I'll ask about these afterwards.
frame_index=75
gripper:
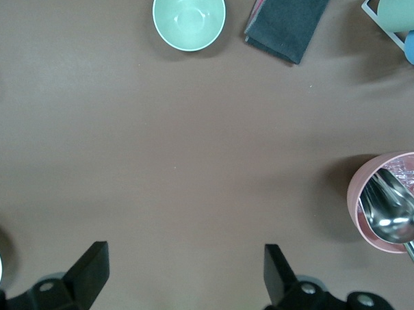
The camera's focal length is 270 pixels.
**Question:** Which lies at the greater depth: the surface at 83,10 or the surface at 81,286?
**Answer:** surface at 83,10

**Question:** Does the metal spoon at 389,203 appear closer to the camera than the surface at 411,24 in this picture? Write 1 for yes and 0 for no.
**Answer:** 0

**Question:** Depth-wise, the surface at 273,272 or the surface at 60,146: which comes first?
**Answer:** surface at 273,272

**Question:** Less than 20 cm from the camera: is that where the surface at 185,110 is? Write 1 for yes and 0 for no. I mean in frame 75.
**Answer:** 0

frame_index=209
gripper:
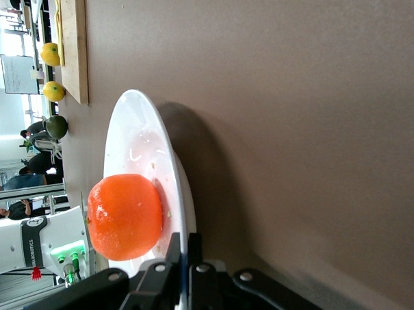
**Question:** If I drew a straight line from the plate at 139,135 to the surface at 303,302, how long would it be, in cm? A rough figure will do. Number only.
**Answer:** 20

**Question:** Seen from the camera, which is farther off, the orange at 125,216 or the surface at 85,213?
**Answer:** surface at 85,213

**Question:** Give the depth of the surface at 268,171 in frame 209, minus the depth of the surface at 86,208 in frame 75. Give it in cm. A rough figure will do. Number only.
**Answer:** -43

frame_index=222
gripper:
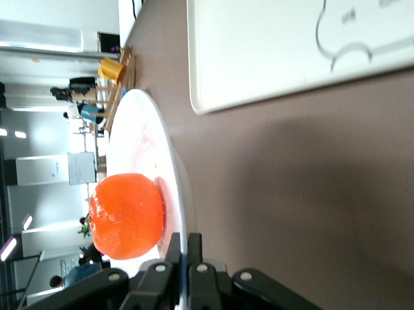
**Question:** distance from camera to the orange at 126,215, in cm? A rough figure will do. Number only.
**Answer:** 21

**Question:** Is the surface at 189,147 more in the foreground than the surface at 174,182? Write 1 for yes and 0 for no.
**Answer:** 0

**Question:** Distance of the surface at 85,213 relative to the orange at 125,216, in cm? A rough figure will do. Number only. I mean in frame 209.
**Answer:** 60

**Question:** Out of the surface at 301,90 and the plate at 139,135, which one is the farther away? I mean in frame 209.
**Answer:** plate at 139,135

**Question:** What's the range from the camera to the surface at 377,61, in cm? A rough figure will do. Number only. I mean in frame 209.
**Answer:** 9

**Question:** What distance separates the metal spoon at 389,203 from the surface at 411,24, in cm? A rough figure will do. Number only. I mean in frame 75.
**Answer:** 31

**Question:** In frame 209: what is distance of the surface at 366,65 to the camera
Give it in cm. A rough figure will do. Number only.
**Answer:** 9

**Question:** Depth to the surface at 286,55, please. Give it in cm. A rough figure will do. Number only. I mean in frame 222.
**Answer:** 24

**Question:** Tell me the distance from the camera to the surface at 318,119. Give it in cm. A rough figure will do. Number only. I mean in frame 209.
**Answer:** 11

